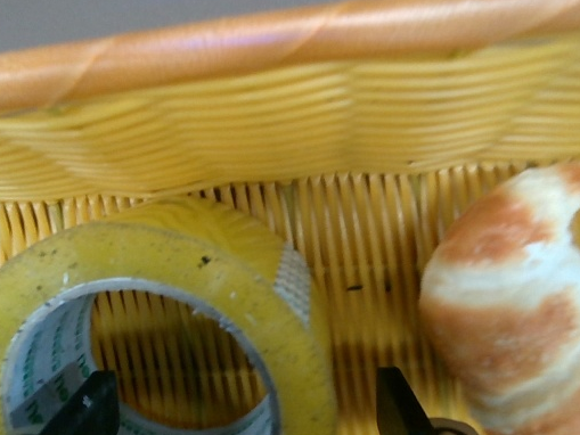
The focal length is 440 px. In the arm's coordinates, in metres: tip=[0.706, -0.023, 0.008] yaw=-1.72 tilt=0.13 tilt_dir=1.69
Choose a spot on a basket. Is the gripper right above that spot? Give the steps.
Basket: at (351, 122)
Spot straight below the gripper: (250, 366)
Error right in the picture ≈ 0.035 m
Error up in the picture ≈ 0.089 m
Picture right, in the arm's axes = (cos(yaw), sin(yaw)) = (cos(-1.72), sin(-1.72)) = (-0.149, -0.989)
Picture up, in the arm's axes = (-sin(yaw), cos(yaw)) = (0.989, -0.149)
Move = error right * picture right + error up * picture up = 0.035 * (-0.149, -0.989) + 0.089 * (0.989, -0.149) = (0.083, -0.048) m
New position = tip + move = (0.706, -0.023) + (0.083, -0.048) = (0.789, -0.071) m
Distance to move = sqrt(0.083^2 + (-0.048)^2) = 0.096 m
Lined up (within 0.02 m)? 0.096 >= 0.02, so no
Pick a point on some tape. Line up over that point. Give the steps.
Tape: at (195, 252)
Spot straight below the gripper: (250, 366)
Error right in the picture ≈ -0.005 m
Error up in the picture ≈ 0.057 m
Picture right, in the arm's axes = (cos(yaw), sin(yaw)) = (cos(-1.72), sin(-1.72)) = (-0.149, -0.989)
Picture up, in the arm's axes = (-sin(yaw), cos(yaw)) = (0.989, -0.149)
Move = error right * picture right + error up * picture up = -0.005 * (-0.149, -0.989) + 0.057 * (0.989, -0.149) = (0.057, -0.004) m
New position = tip + move = (0.706, -0.023) + (0.057, -0.004) = (0.763, -0.027) m
Distance to move = sqrt(0.057^2 + (-0.004)^2) = 0.057 m
Lined up before moving (within 0.02 m)? 0.057 >= 0.02, so no
